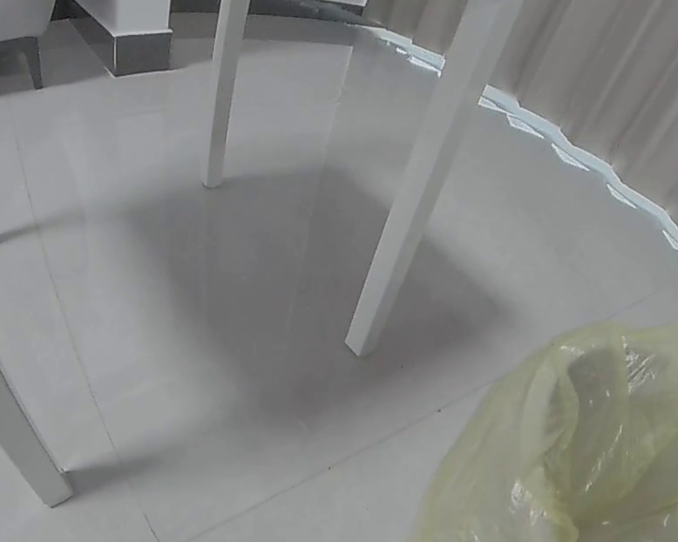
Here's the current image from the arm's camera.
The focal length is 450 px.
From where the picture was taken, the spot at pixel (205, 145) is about 663 mm away.
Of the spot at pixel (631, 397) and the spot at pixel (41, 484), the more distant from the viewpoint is the spot at pixel (41, 484).
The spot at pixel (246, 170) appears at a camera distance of 763 mm.
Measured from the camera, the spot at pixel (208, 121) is 641 mm away.
